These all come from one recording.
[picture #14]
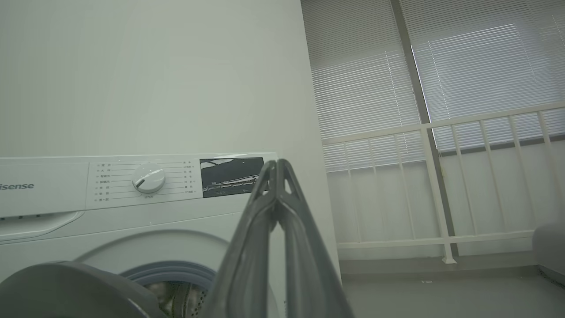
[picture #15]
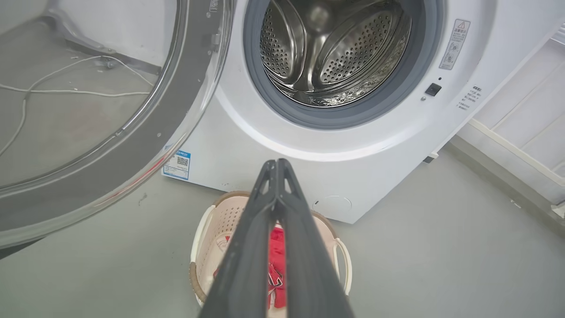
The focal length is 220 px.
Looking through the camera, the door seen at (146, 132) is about 0.3 meters away.
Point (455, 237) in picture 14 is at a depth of 1.5 meters.
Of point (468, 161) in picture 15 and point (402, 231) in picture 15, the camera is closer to point (402, 231) in picture 15.
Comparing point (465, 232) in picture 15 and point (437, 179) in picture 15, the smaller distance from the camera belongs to point (465, 232) in picture 15.
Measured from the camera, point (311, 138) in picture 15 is 0.5 meters away.
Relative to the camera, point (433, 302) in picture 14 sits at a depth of 1.1 meters.
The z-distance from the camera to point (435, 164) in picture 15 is 1.3 meters.
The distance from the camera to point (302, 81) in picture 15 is 0.8 meters.
